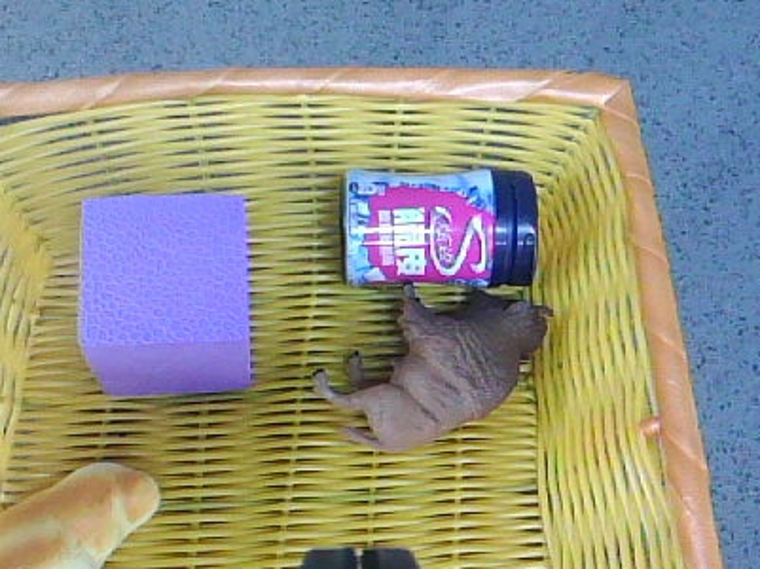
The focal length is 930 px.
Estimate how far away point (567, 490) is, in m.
0.360
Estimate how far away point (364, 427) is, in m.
0.382
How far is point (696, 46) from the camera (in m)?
0.473
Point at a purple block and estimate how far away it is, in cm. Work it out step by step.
Location: (163, 315)
Edges: (161, 197), (166, 392)
Size in pixels = sqrt((166 - 161)^2 + (392 - 197)^2) = 195 px
Actual size: about 7.6 cm
Distance from the camera = focal length * actual size / size in pixels = 930 * 7.6 / 195 = 36.2 cm
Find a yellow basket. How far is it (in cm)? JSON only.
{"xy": [556, 520], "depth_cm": 36.2}
